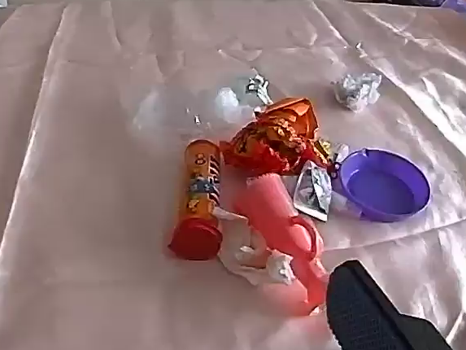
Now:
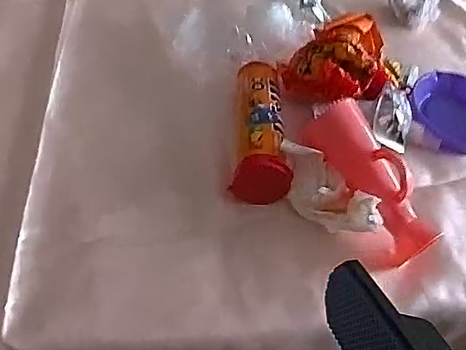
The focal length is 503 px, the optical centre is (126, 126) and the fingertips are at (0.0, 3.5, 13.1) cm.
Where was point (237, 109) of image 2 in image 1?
[182, 180]
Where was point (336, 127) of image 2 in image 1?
[260, 197]
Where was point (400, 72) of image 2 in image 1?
[329, 150]
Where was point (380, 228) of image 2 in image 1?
[292, 281]
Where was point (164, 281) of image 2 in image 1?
[114, 318]
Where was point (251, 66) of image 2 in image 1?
[197, 143]
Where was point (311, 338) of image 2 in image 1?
out of view
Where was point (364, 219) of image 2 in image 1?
[278, 273]
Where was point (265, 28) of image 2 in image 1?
[213, 110]
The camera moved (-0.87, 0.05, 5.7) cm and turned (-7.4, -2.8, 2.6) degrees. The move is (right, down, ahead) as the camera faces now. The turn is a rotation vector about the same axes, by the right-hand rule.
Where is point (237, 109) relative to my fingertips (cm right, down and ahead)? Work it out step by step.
In image 1: (182, 180)
Lens distortion: too large to triangulate
Depth ≈ 29.6 cm
Right of the camera ≈ 6.7 cm
Down from the camera ≈ -1.0 cm
Offset = (right, down, depth) - fingertips = (6.7, -1.0, 29.6) - (0.0, 3.5, 13.1) = (6.7, -4.5, 16.5) cm
Would closing now pinch that exact spot? no
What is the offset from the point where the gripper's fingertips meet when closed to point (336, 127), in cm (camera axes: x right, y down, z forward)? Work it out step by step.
In image 1: (260, 197)
Lens distortion: too large to triangulate
Depth ≈ 24.0 cm
Right of the camera ≈ 10.6 cm
Down from the camera ≈ 0.0 cm
Offset = (right, down, depth) - fingertips = (10.6, 0.0, 24.0) - (0.0, 3.5, 13.1) = (10.6, -3.5, 10.9) cm
Would closing now pinch that exact spot? no
